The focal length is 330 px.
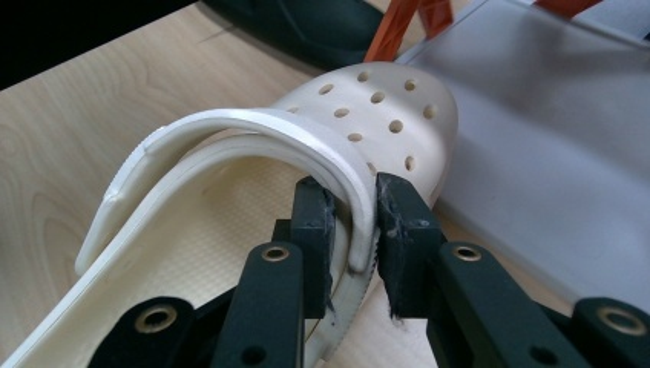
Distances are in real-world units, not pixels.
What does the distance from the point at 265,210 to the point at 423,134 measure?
80 mm

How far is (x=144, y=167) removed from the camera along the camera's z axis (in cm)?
11.1

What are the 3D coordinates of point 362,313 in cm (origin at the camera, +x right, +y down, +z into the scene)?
(2.2, 7.4, 19.0)

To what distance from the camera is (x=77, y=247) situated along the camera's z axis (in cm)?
22.0

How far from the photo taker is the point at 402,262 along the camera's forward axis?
0.251 feet

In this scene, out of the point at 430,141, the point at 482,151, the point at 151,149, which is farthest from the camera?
the point at 482,151

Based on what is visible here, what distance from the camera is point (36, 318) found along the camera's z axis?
0.196 meters

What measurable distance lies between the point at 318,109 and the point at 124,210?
0.298ft

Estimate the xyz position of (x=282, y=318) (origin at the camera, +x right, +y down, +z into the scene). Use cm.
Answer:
(-0.7, 2.2, 5.4)

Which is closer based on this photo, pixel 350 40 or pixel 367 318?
pixel 367 318

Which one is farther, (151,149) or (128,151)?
(128,151)

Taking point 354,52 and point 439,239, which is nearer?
point 439,239

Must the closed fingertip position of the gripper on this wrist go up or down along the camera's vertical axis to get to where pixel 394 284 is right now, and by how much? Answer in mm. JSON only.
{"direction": "down", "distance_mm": 18}

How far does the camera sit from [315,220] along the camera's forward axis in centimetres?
7.9

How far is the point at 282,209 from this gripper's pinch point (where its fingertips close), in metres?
0.048

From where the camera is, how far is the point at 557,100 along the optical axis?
26.1 cm

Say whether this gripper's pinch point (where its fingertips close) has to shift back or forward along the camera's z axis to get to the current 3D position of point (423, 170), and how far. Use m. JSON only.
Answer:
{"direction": "forward", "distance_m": 0.032}

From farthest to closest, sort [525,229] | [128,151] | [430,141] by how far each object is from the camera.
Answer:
1. [128,151]
2. [525,229]
3. [430,141]

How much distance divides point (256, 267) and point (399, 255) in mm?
33

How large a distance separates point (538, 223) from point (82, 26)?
46.2 cm

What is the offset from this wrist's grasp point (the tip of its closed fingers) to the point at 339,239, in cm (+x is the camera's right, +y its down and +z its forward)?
(-0.5, 0.9, -1.8)

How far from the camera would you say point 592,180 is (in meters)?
0.219

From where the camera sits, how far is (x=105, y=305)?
12.9 centimetres

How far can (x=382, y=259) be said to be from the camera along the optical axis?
0.294 ft

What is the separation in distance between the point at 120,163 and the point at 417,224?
25.6cm

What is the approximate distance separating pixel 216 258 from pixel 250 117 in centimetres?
8.3

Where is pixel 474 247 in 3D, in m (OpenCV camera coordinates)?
(0.033, 0.014, 0.073)
